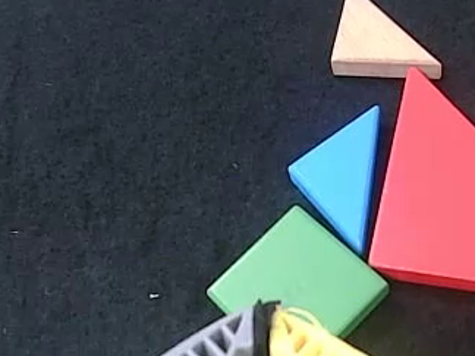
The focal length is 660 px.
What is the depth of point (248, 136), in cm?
20.1
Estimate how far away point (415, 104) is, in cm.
18.8
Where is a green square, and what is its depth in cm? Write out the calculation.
Position in the image: (298, 273)
Edges: (252, 246), (346, 336)
Span in pixels = sqrt((346 - 252)^2 + (336 - 246)^2) = 130 px
Physical span: about 3.5 cm
Depth = focal length * physical span / span in pixels = 660 * 3.5 / 130 = 17.8 cm
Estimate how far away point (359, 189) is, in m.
0.177
